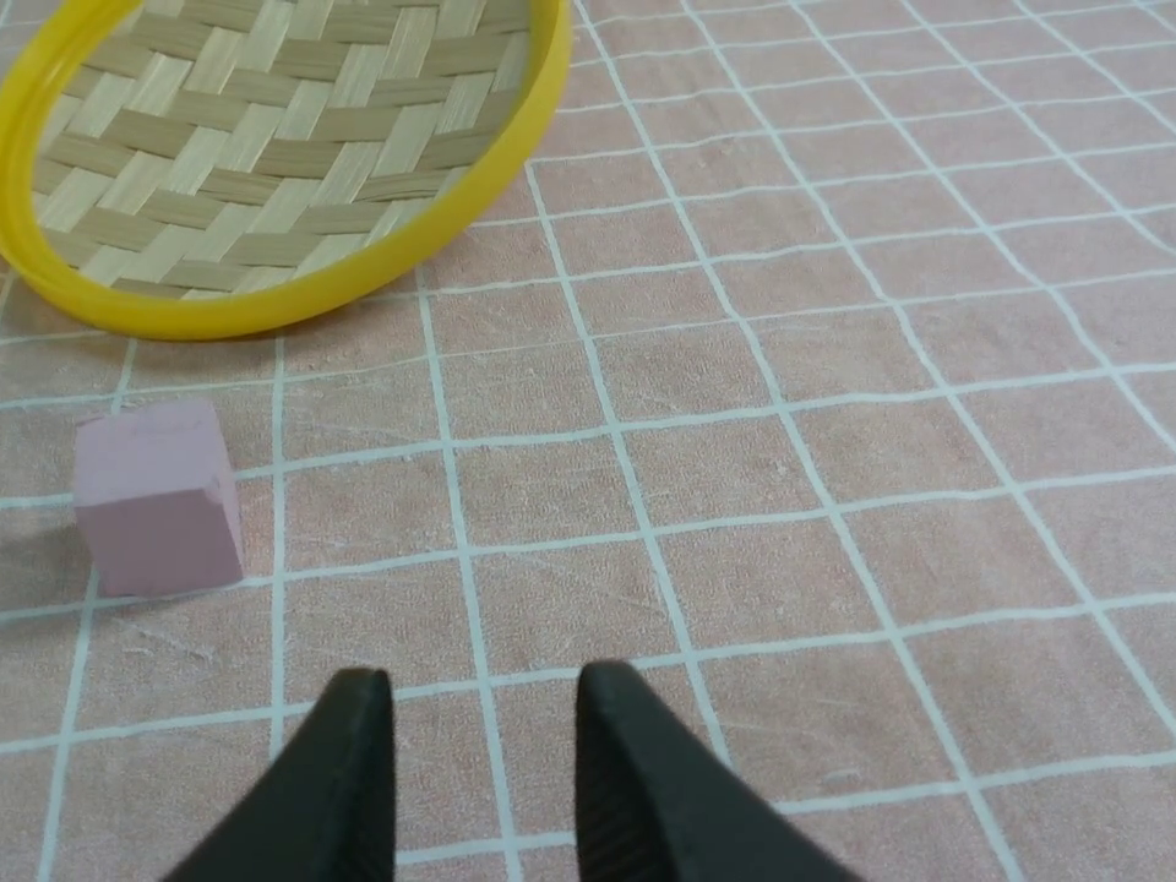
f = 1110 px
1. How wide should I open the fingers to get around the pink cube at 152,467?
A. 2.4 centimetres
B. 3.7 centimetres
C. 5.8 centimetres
B
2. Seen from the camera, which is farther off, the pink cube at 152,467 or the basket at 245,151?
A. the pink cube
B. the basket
B
